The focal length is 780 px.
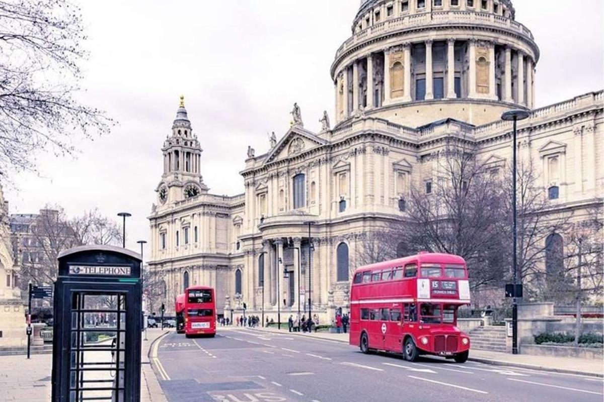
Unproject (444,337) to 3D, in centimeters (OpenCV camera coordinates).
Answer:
(521, 501, 2845)

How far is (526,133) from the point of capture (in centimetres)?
7119

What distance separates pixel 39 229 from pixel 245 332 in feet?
90.1

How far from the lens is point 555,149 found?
6819 cm

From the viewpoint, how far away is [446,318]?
94.4 ft

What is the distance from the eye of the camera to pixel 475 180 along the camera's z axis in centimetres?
5150

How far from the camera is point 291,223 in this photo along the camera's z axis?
7944 cm

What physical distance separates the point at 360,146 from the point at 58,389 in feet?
215

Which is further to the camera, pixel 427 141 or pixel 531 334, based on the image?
pixel 427 141

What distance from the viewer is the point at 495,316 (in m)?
41.5

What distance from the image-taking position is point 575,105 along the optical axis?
6669 centimetres

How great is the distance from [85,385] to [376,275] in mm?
17941

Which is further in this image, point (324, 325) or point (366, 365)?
point (324, 325)

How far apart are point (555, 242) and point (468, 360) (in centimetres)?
1904

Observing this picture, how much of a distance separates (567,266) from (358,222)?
99.8 ft

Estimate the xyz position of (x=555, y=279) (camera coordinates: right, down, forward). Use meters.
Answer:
(13.42, 4.15, 41.09)

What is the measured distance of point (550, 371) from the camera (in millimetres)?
25281

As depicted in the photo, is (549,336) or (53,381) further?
(549,336)

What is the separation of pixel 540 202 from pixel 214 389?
40.7 meters

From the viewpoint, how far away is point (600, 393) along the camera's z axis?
18281 millimetres

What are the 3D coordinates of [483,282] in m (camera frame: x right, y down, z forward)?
(10.33, 4.66, 44.16)

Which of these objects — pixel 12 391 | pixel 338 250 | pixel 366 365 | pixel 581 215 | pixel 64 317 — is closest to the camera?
pixel 64 317

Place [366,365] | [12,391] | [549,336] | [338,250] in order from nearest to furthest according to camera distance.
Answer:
1. [12,391]
2. [366,365]
3. [549,336]
4. [338,250]
